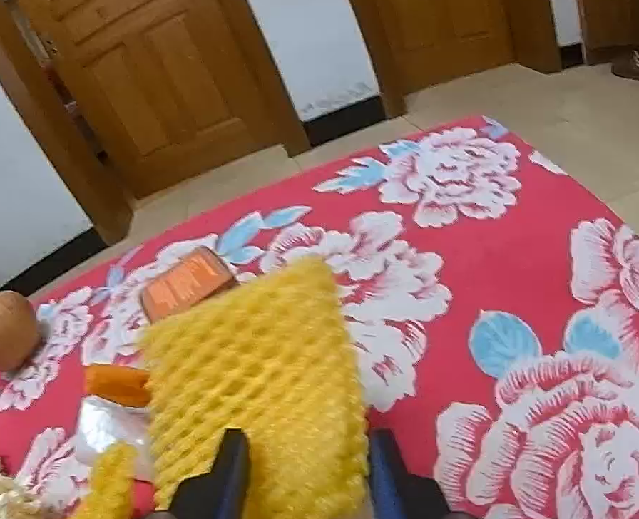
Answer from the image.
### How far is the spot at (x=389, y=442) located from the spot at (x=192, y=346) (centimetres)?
6.6 centimetres

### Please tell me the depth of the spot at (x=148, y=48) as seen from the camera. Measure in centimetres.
164.0 centimetres

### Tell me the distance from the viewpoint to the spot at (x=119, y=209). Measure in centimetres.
185.2 centimetres

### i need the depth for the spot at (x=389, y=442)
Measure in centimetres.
9.8 centimetres

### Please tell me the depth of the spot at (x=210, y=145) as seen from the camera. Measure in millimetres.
1940 millimetres

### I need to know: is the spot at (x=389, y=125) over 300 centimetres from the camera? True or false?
False

